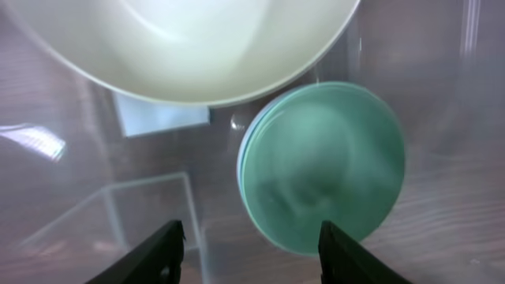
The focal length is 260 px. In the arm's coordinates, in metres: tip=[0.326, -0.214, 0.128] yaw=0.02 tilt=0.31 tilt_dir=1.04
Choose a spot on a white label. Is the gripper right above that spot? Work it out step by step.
White label: at (162, 119)
Where the gripper would land: (226, 151)
Gap right in the image ≈ -0.052 m
Gap up in the image ≈ 0.030 m
Image right, in the arm's axes = (cos(yaw), sin(yaw)) = (cos(0.02), sin(0.02)) = (1.000, 0.020)
Image up, in the arm's axes = (-sin(yaw), cos(yaw)) = (-0.020, 1.000)
Move = gap right · image right + gap up · image up = -0.052 · (1.000, 0.020) + 0.030 · (-0.020, 1.000) = (-0.053, 0.029) m
New position = tip + move = (0.326, -0.214) + (-0.053, 0.029) = (0.273, -0.185) m
Length of the move = √((-0.053)² + 0.029²) = 0.060 m
Lined up (within 0.02 m)? 0.060 ≥ 0.02, so no
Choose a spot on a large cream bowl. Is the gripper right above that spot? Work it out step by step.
Large cream bowl: at (182, 48)
Where the gripper would land: (226, 151)
Gap right in the image ≈ -0.032 m
Gap up in the image ≈ 0.084 m
Image right, in the arm's axes = (cos(yaw), sin(yaw)) = (cos(0.02), sin(0.02)) = (1.000, 0.020)
Image up, in the arm's axes = (-sin(yaw), cos(yaw)) = (-0.020, 1.000)
Move = gap right · image right + gap up · image up = -0.032 · (1.000, 0.020) + 0.084 · (-0.020, 1.000) = (-0.034, 0.083) m
New position = tip + move = (0.326, -0.214) + (-0.034, 0.083) = (0.292, -0.131) m
Length of the move = √((-0.034)² + 0.083²) = 0.090 m
Lined up (within 0.02 m)? 0.090 ≥ 0.02, so no
